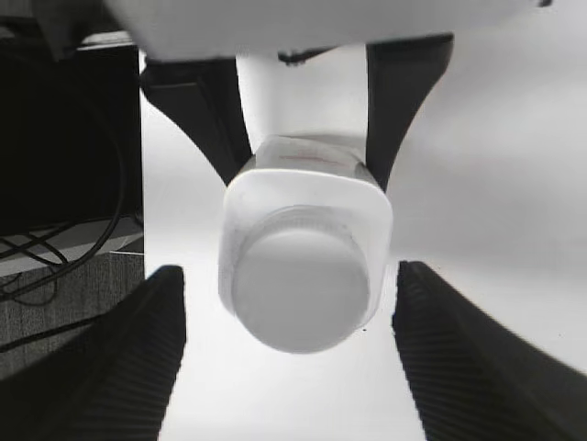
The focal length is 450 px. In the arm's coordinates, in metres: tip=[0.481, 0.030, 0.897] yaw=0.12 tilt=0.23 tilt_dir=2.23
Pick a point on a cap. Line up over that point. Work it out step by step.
Cap: at (298, 288)
Where the gripper would land: (292, 294)
Error right in the image ≈ 0.002 m
Error up in the image ≈ 0.002 m
Image right, in the arm's axes = (cos(yaw), sin(yaw)) = (cos(0.12), sin(0.12)) = (0.993, 0.120)
Image up, in the arm's axes = (-sin(yaw), cos(yaw)) = (-0.120, 0.993)
Move = error right × image right + error up × image up = 0.002 × (0.993, 0.120) + 0.002 × (-0.120, 0.993) = (0.002, 0.002) m
Target = tip + move = (0.481, 0.030) + (0.002, 0.002) = (0.483, 0.032) m
Distance to move = √(0.002² + 0.002²) = 0.003 m
Already lined up (within 0.02 m)? 0.003 < 0.02, so yes
